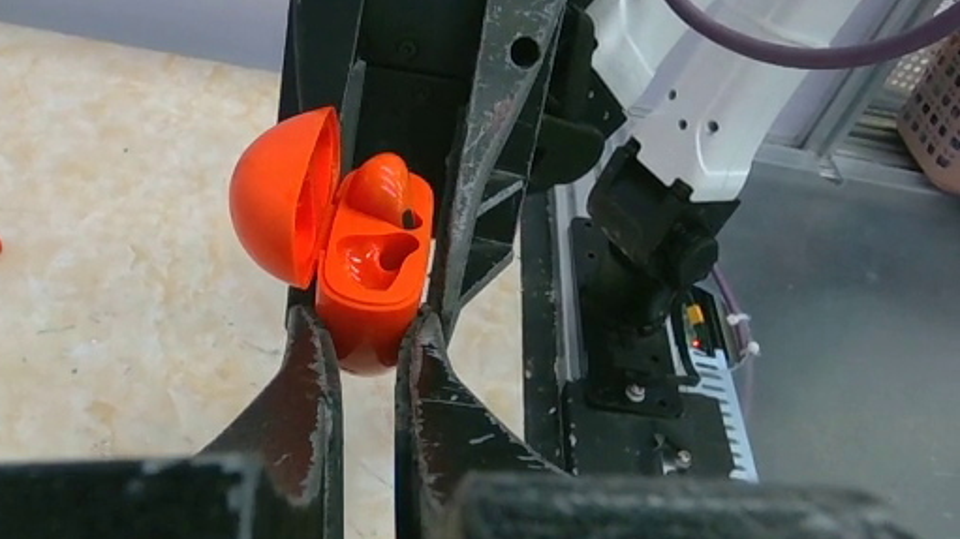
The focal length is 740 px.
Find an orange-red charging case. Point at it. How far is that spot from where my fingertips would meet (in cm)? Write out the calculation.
Where the fingertips would meet: pixel (376, 330), depth ≈ 14.9 cm
Orange-red charging case: pixel (356, 233), depth ≈ 14.2 cm
Forward = object depth - fingertip depth = 14.2 - 14.9 = -0.7 cm
Right of the fingertips ≈ -0.4 cm
Down from the fingertips ≈ -2.0 cm
Total distance = √(forward² + right² + down²) = √((-0.7)² + (-0.4)² + (-2.0)²) = 2.2 cm
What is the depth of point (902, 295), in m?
0.648
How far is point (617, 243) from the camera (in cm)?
51.0
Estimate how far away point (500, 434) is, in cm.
8.6
